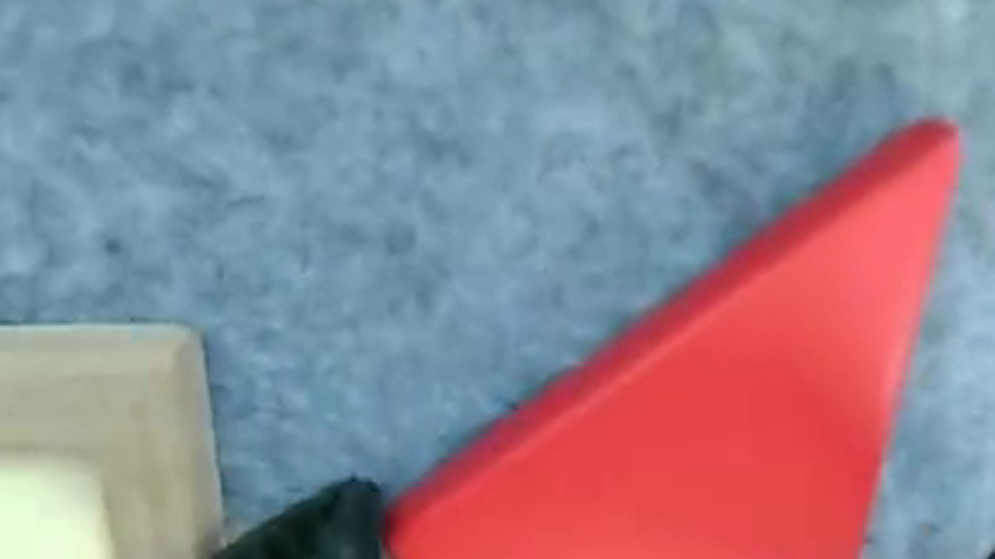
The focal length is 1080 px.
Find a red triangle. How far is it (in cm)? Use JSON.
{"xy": [642, 543], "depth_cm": 11.0}
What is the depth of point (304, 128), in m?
0.11
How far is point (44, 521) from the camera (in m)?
0.12
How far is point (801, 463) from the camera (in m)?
0.11
